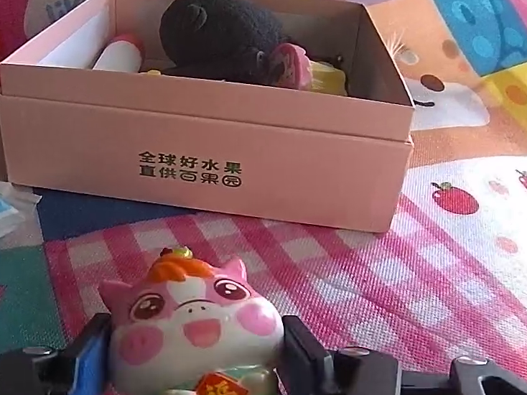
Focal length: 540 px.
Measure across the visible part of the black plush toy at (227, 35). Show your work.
Physical size: about 8.6 cm
Edges: (159, 28), (283, 41)
Size in pixels = sqrt((283 - 159)^2 + (41 - 28)^2) = 125 px
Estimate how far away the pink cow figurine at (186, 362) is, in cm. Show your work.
Physical size: about 3.9 cm
Edges: (109, 374), (280, 349)
Size in pixels = sqrt((280 - 109)^2 + (374 - 349)^2) = 173 px
Depth = focal length * physical size / size in pixels = 540 * 3.9 / 173 = 12.2 cm
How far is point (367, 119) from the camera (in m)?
0.222
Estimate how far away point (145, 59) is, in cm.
39.7
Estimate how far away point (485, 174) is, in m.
0.312
